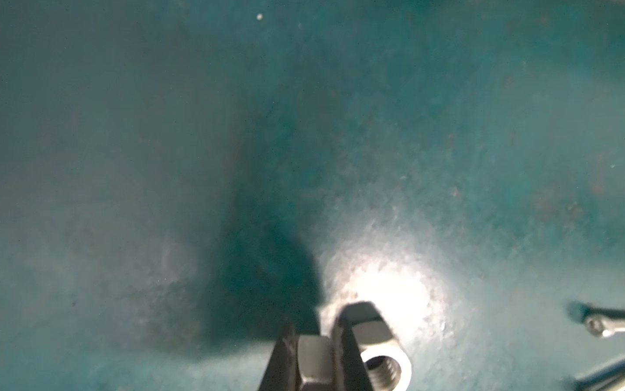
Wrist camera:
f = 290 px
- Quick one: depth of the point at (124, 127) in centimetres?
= 8.8
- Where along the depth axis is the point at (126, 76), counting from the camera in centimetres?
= 8.5
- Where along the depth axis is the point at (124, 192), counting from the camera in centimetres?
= 9.2
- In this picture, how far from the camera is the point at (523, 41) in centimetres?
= 9.9
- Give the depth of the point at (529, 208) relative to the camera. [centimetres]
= 11.3
